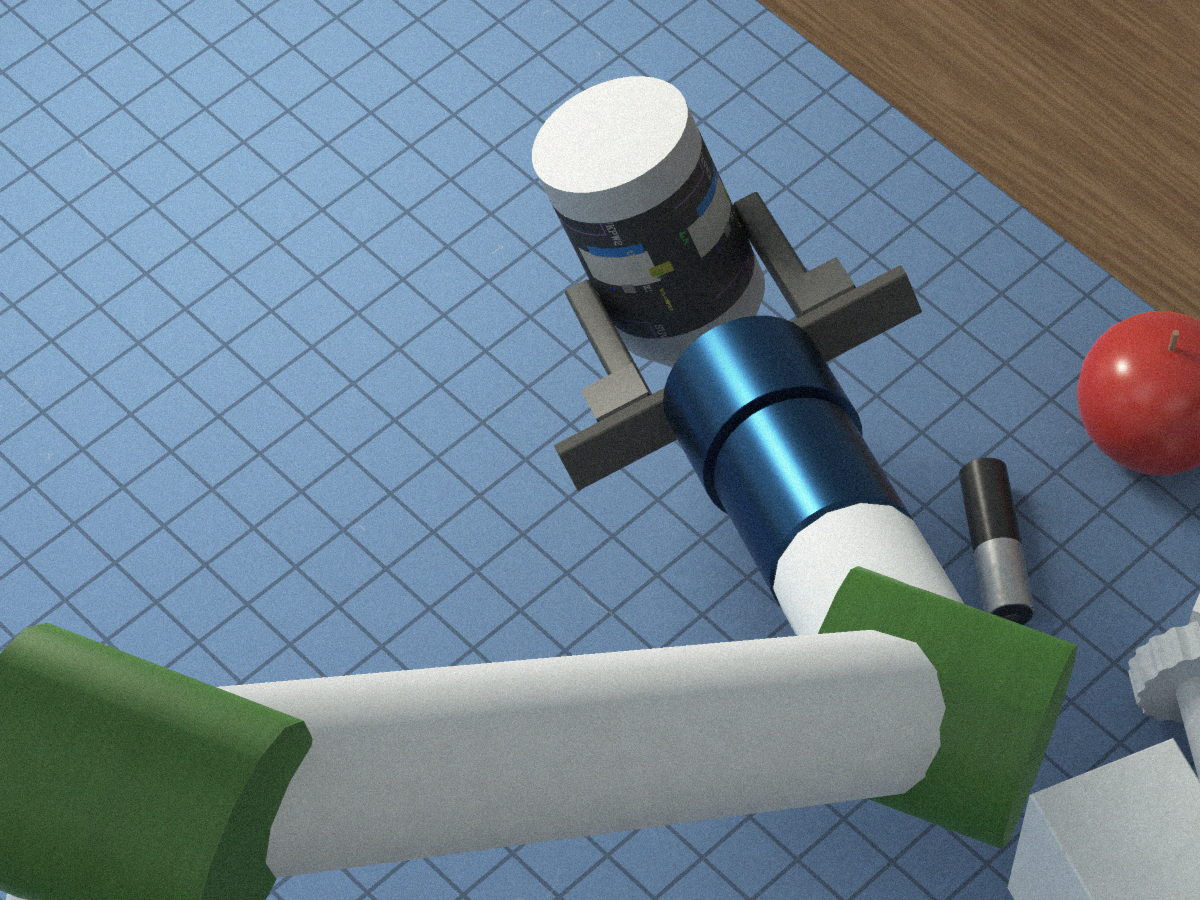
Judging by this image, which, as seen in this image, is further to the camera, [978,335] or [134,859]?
[978,335]

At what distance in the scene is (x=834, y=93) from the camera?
1.486 metres

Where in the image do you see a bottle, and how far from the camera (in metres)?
(648, 215), 1.255 metres

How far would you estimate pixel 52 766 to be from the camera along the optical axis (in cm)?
88.4

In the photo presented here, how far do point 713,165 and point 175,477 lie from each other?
0.248 meters

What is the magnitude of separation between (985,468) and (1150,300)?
1071 millimetres

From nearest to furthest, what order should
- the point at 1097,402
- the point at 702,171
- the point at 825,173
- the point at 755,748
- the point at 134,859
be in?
1. the point at 134,859
2. the point at 755,748
3. the point at 702,171
4. the point at 1097,402
5. the point at 825,173

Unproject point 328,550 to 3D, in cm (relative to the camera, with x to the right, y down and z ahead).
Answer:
(-10.1, 3.8, 135.8)

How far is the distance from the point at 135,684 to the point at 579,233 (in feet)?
1.340

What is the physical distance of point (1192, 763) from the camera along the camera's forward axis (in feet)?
4.308

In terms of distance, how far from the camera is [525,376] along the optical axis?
1404 mm

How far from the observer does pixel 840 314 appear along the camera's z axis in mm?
1243

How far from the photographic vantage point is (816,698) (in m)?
1.052

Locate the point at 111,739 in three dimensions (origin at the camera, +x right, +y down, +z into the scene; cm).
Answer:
(-11.9, 7.0, 88.5)

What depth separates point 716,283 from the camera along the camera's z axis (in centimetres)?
128.5

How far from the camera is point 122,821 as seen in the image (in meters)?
0.878

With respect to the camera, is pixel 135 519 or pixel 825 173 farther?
pixel 825 173

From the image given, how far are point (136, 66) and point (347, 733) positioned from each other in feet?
2.011
